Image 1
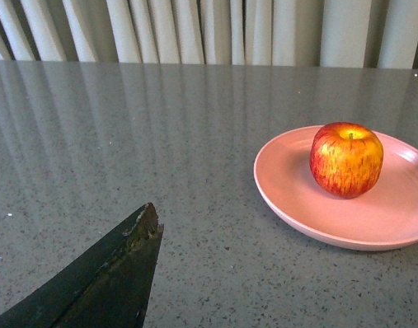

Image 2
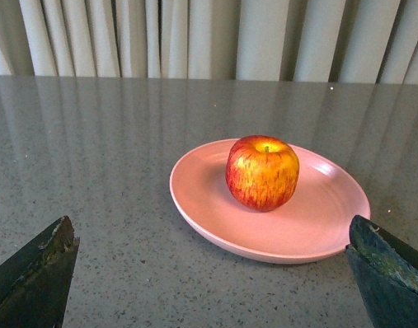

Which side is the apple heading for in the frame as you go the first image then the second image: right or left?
Left
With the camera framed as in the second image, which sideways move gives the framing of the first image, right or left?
Left
